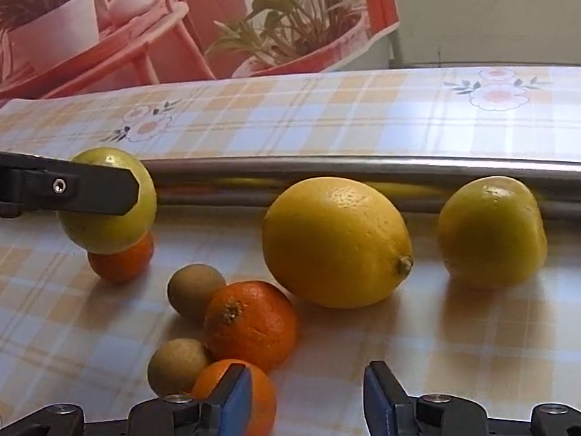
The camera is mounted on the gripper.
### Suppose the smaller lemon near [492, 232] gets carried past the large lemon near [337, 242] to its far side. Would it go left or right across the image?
left

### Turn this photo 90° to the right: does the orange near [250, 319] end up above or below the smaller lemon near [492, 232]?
above

